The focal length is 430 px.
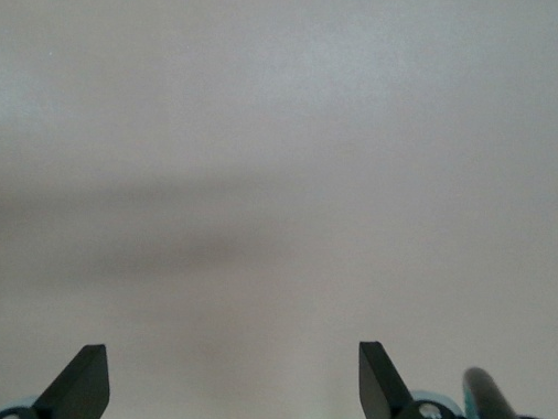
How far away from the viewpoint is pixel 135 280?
2.101ft

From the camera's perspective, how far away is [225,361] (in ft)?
2.207

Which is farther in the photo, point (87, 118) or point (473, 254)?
point (473, 254)

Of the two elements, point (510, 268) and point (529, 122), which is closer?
point (529, 122)

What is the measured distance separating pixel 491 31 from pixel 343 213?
314 mm

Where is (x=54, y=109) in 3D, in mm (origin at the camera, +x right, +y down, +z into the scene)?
(-316, -140, 580)

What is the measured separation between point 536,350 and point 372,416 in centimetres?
67.3

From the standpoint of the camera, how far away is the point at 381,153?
604 mm

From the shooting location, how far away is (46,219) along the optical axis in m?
0.616

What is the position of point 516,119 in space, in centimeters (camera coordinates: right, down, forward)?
(32.9, -12.5, 59.6)

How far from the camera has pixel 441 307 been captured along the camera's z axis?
65.7 centimetres

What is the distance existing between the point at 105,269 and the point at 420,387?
0.523 m

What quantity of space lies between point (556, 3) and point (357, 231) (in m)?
0.398

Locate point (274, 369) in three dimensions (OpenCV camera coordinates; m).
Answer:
(-0.008, 0.251, 0.678)

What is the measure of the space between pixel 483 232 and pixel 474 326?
150mm

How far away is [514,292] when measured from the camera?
654 mm

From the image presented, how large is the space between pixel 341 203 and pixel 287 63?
210 mm

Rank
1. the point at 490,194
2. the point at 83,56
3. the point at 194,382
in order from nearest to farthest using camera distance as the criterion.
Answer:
the point at 83,56, the point at 490,194, the point at 194,382

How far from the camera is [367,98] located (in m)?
0.586

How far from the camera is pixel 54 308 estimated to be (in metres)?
0.649

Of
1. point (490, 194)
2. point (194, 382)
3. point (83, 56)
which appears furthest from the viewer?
point (194, 382)

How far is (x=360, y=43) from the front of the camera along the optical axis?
569 mm
